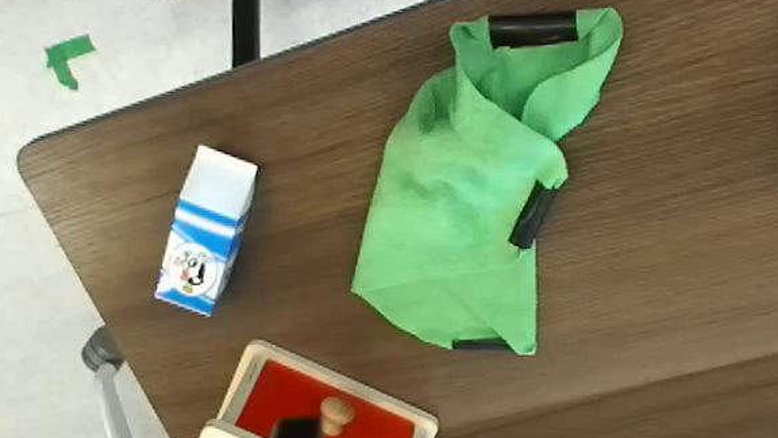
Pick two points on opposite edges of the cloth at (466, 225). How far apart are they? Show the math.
Actual span ≈ 20.6 cm
Edge pixels: (434, 344), (515, 47)
Span in the image = √((515 − 434)² + (344 − 47)²) = 308 px
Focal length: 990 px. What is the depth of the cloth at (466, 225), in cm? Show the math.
Depth = focal length × actual span ÷ span in the image = 990 × 20.6 ÷ 308 = 66.2 cm
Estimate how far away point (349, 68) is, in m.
0.60
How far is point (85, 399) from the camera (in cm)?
166.7
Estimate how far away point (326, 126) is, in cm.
61.9
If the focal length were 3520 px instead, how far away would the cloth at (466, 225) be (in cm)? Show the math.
Depth = focal length × actual span ÷ span in the image = 3520 × 20.6 ÷ 308 = 235.4 cm
